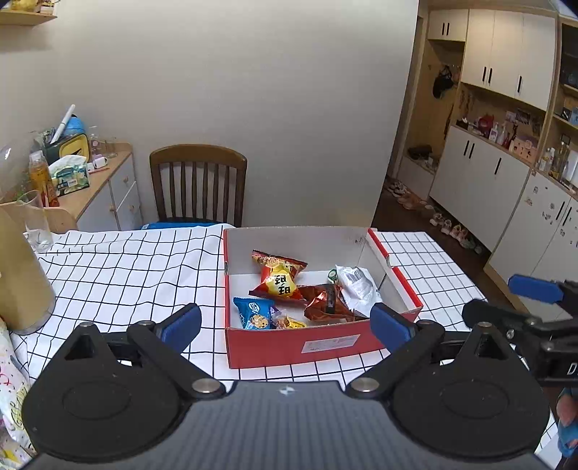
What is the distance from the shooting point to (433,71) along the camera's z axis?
2298 mm

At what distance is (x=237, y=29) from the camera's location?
0.829 m

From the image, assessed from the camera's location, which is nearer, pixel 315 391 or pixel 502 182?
pixel 315 391

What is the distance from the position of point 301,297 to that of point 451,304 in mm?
348

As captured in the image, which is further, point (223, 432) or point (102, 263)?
point (102, 263)

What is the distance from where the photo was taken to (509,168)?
1522 millimetres

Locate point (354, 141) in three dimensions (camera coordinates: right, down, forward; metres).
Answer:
(0.337, -0.486, 1.238)

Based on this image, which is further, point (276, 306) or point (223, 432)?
point (276, 306)

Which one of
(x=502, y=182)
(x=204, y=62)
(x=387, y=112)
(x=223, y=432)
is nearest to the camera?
(x=223, y=432)

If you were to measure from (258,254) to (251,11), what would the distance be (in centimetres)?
99.6

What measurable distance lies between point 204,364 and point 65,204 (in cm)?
66.1

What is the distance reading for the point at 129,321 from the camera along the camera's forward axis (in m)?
0.386

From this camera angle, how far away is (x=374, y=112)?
116.0 cm

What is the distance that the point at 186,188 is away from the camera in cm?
118.9

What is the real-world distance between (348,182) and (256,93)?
0.656 metres

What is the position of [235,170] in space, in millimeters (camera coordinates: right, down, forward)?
(-218, -307, 1133)

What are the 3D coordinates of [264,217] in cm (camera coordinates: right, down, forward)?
(-10.8, -11.9, 139.0)

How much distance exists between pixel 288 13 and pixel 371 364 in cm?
121.5

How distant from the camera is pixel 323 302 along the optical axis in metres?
0.412

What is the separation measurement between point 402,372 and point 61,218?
0.777 meters

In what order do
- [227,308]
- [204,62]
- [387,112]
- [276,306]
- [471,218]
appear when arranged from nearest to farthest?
[227,308] → [276,306] → [204,62] → [387,112] → [471,218]

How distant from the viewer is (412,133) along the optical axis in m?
2.759

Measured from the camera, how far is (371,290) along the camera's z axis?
41.6cm
